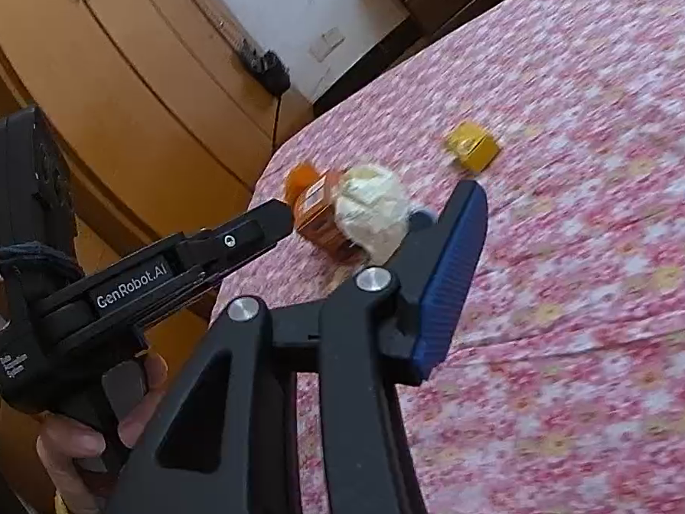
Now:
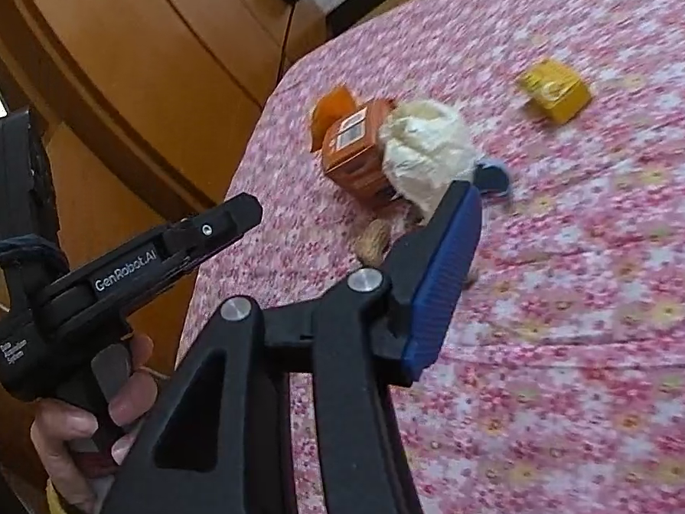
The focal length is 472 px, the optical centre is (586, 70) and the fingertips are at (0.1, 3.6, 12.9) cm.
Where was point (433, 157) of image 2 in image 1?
[371, 208]
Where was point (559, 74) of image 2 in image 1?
[472, 132]
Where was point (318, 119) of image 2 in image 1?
[289, 191]
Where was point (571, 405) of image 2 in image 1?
[480, 394]
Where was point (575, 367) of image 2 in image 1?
[483, 363]
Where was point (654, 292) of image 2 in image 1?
[539, 298]
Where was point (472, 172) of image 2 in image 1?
[406, 218]
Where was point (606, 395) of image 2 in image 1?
[504, 384]
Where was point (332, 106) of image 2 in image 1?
[299, 178]
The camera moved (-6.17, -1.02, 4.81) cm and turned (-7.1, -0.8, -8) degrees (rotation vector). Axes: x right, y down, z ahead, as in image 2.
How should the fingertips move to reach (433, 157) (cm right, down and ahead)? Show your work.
Match in image 1: (371, 208)
Lens distortion: too large to triangulate
Depth by eye ≈ 22.5 cm
Right of the camera ≈ -7.7 cm
Down from the camera ≈ 4.4 cm
Offset = (right, down, depth) − fingertips = (-7.7, 4.4, 22.5) − (0.1, 3.6, 12.9) = (-7.8, 0.8, 9.6) cm
Is that point where the fingertips would close? no
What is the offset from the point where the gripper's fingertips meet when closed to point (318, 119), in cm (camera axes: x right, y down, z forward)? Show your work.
Match in image 1: (289, 191)
Lens distortion: too large to triangulate
Depth by eye ≈ 27.4 cm
Right of the camera ≈ -17.8 cm
Down from the camera ≈ 3.3 cm
Offset = (right, down, depth) − fingertips = (-17.8, 3.3, 27.4) − (0.1, 3.6, 12.9) = (-17.9, -0.3, 14.5) cm
Is that point where the fingertips would close? no
